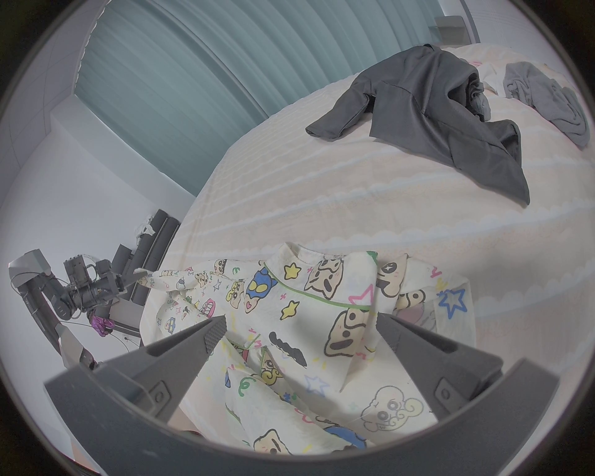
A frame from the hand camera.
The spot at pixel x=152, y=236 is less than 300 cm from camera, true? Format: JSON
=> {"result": true}
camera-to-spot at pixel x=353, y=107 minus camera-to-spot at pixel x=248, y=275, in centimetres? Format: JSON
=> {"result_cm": 3.9}
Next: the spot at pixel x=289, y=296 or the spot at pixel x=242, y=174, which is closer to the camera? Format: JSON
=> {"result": "spot at pixel x=289, y=296"}
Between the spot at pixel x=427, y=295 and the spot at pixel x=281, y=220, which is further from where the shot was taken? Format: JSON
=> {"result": "spot at pixel x=281, y=220"}
